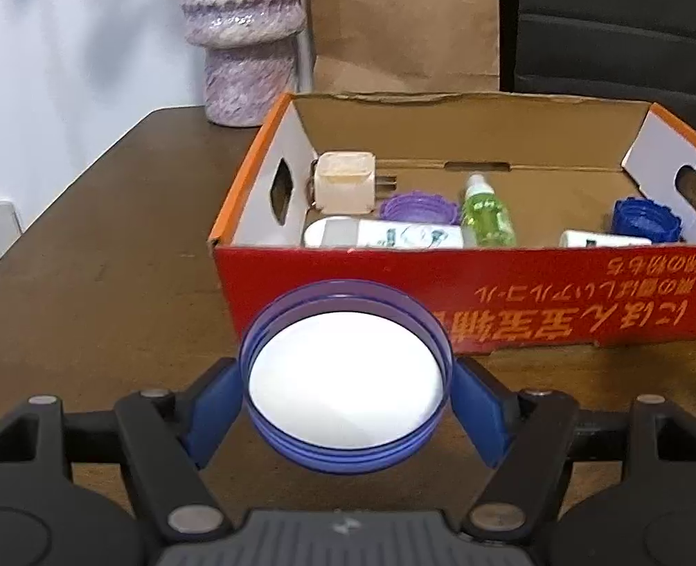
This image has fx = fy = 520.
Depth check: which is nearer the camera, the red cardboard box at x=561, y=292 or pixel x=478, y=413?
pixel x=478, y=413
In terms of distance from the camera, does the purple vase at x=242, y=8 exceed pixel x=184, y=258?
yes
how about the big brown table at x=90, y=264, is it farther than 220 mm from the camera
yes
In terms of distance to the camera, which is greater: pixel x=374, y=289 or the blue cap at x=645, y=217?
the blue cap at x=645, y=217
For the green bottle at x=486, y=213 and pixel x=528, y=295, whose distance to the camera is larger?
the green bottle at x=486, y=213
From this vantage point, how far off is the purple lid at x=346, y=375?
approximately 156 mm
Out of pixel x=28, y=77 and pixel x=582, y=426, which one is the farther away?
pixel x=28, y=77
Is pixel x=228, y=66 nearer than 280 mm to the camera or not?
no
